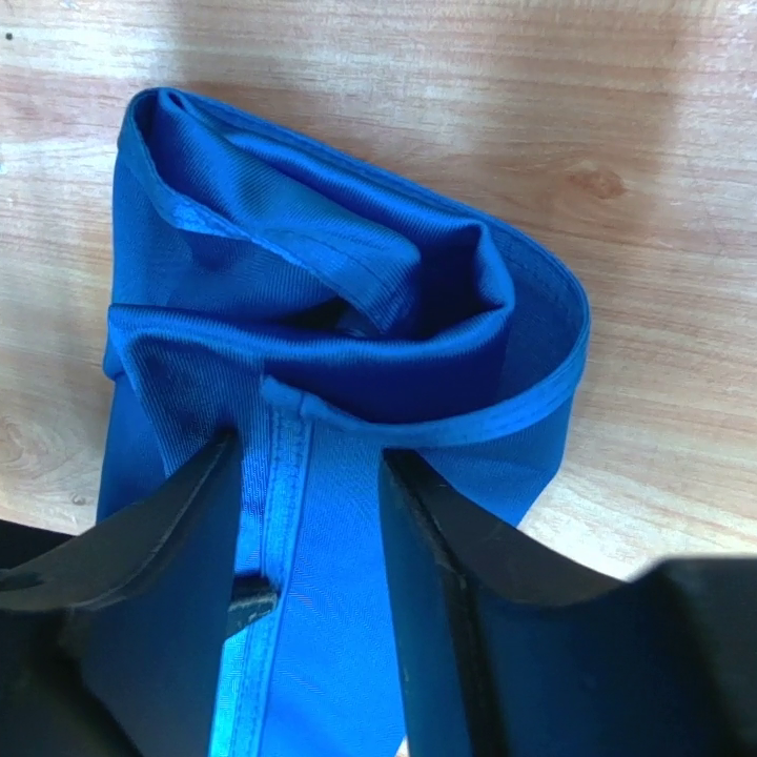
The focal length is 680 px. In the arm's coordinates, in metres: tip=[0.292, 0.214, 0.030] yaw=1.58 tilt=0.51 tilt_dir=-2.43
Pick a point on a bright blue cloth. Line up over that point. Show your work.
Bright blue cloth: at (350, 322)
Going straight down, the gripper lands at: (309, 454)
Offset right in the image ≈ 0.008 m
Offset up in the image ≈ 0.032 m
Image right, in the arm's axes = (cos(yaw), sin(yaw)) = (cos(1.58), sin(1.58)) = (-0.009, 1.000)
Image up, in the arm's axes = (-sin(yaw), cos(yaw)) = (-1.000, -0.009)
Move = offset right × image right + offset up × image up = 0.008 × (-0.009, 1.000) + 0.032 × (-1.000, -0.009) = (-0.032, 0.008) m
Target = tip + move = (0.292, 0.214) + (-0.032, 0.008) = (0.260, 0.222) m
Distance to move = √((-0.032)² + 0.008²) = 0.033 m
Already lined up (within 0.02 m)? 0.033 ≥ 0.02, so no
